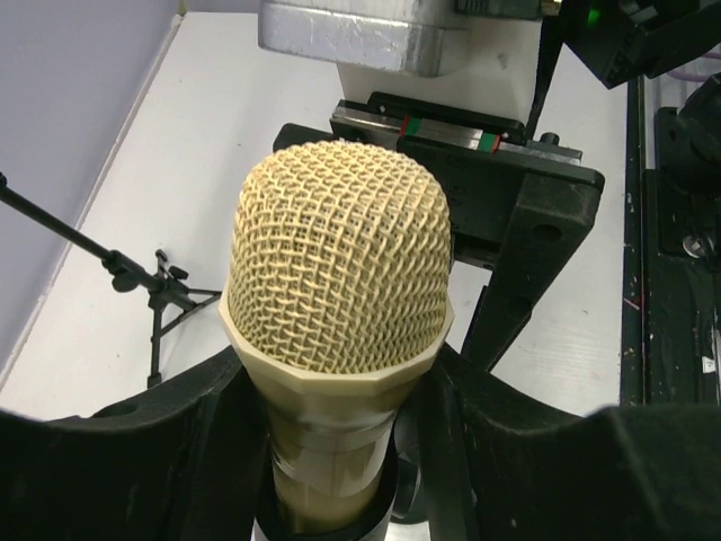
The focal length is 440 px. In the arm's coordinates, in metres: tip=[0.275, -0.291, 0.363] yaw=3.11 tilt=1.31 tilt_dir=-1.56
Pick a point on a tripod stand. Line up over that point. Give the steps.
Tripod stand: pixel (166, 287)
Where the gripper would land: (344, 331)
Error right in the image ≈ -0.246 m
Error up in the image ≈ 0.137 m
Image right, in the arm's axes = (cos(yaw), sin(yaw)) = (cos(3.11), sin(3.11)) = (-1.000, 0.032)
Image up, in the arm's axes = (-sin(yaw), cos(yaw)) = (-0.032, -1.000)
Move = error right · image right + error up · image up = -0.246 · (-1.000, 0.032) + 0.137 · (-0.032, -1.000) = (0.242, -0.145) m
Target = tip + move = (0.275, -0.291) + (0.242, -0.145) = (0.517, -0.436) m
Distance to move = √(0.242² + (-0.145)²) = 0.282 m
Lined up before moving (within 0.02 m)? 0.282 ≥ 0.02, so no
